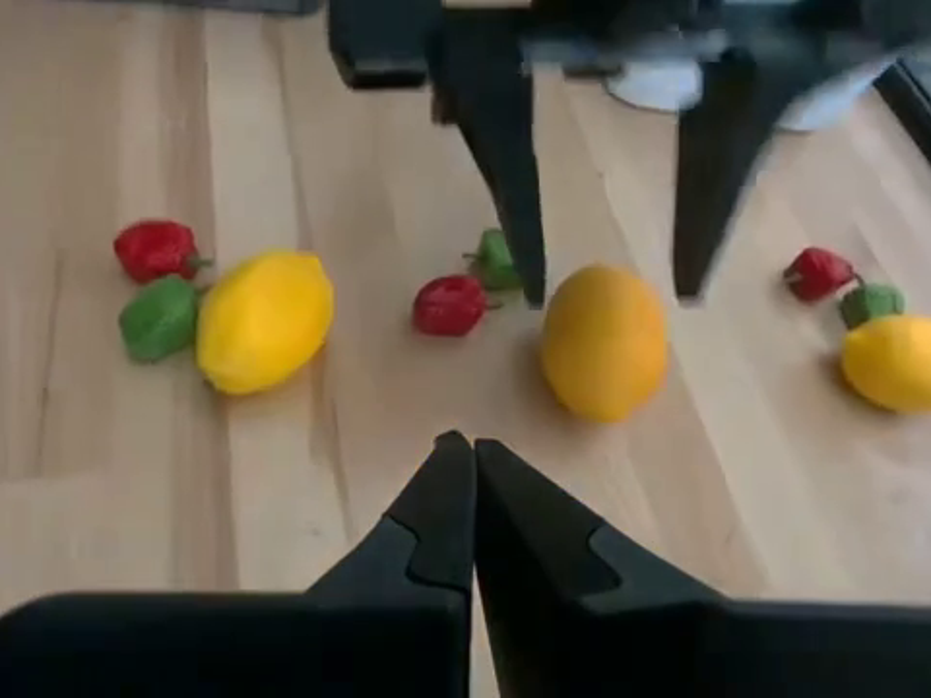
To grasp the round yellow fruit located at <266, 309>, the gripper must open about 0.064 meters.
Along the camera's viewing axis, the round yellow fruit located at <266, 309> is 0.251 meters out.
